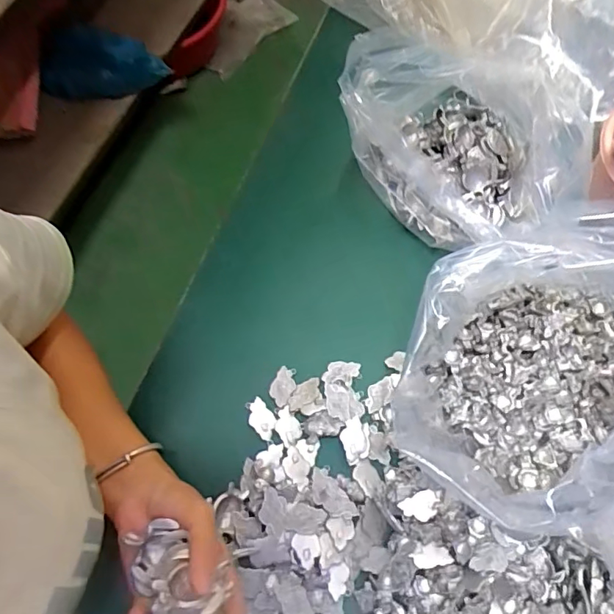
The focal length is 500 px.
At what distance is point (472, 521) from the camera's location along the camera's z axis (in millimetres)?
397

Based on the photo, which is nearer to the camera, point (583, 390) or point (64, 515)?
point (64, 515)

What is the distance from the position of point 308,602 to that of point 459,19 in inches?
24.84

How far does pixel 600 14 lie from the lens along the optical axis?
0.54 m

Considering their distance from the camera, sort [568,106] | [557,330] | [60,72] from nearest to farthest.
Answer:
1. [557,330]
2. [568,106]
3. [60,72]

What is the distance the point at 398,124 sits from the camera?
54.4 centimetres

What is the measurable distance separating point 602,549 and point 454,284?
228 millimetres

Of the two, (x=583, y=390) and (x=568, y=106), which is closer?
(x=583, y=390)

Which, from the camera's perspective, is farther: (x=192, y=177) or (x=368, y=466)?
(x=192, y=177)

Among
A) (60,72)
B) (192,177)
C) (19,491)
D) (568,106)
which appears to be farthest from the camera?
(192,177)

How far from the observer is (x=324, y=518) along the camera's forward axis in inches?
16.39

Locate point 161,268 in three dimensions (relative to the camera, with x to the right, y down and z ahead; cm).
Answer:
(-37.9, -10.1, 130.3)

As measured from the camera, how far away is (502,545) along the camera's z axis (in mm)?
396

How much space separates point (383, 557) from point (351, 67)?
1.393 feet

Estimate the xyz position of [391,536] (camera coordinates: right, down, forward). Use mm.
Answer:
(71, 194, 421)

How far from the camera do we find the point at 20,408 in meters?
0.28

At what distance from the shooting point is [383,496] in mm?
430

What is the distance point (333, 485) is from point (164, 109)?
1.22 m

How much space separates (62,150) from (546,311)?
1129 mm

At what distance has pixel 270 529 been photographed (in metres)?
0.41

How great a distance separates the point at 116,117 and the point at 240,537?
1.02 metres

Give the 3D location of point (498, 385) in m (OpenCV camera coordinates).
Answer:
(0.161, 0.066, 0.420)

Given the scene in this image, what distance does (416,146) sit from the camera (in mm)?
538
